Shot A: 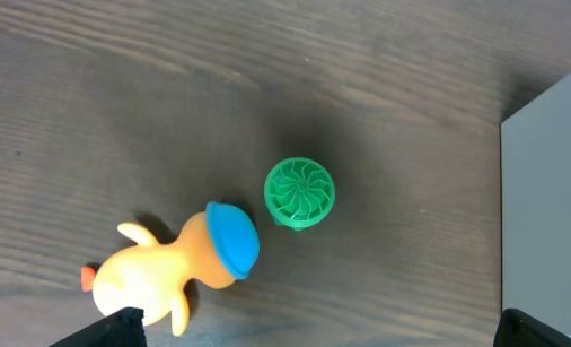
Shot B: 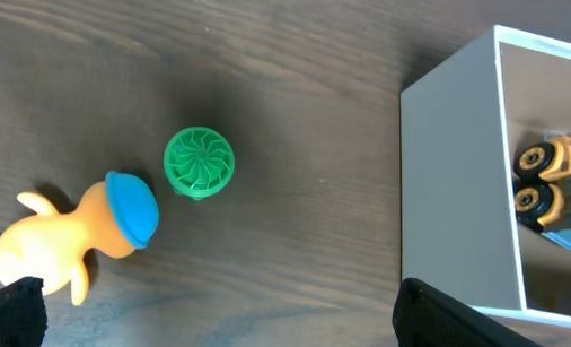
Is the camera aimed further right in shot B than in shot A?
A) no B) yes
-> B
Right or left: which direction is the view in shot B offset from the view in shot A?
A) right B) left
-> A
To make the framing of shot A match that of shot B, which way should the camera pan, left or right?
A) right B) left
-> A
